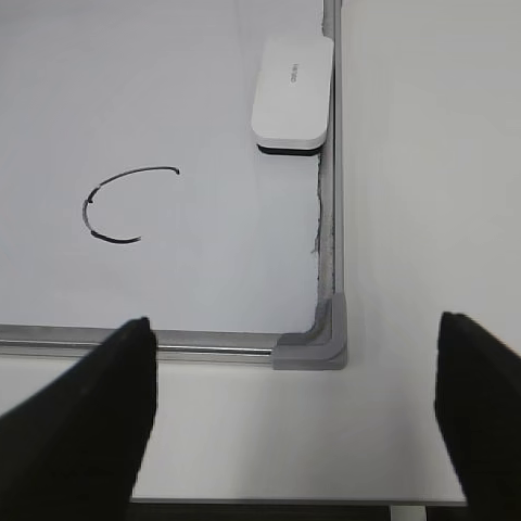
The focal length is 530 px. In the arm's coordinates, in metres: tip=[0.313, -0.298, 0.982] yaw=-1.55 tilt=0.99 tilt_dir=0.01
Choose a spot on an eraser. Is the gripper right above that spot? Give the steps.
Eraser: pixel (294, 93)
Where the gripper would land: (285, 488)
Offset right in the image ≈ 0.009 m
Offset up in the image ≈ 0.301 m
Image right, in the arm's axes = (cos(yaw), sin(yaw)) = (cos(-1.55), sin(-1.55)) = (0.021, -1.000)
Image up, in the arm's axes = (-sin(yaw), cos(yaw)) = (1.000, 0.021)
Move = offset right × image right + offset up × image up = 0.009 × (0.021, -1.000) + 0.301 × (1.000, 0.021) = (0.301, -0.003) m
Target = tip + move = (0.313, -0.298) + (0.301, -0.003) = (0.614, -0.301) m
Distance to move = √(0.301² + (-0.003)²) = 0.301 m
Lined up (within 0.02 m)? 0.301 ≥ 0.02, so no
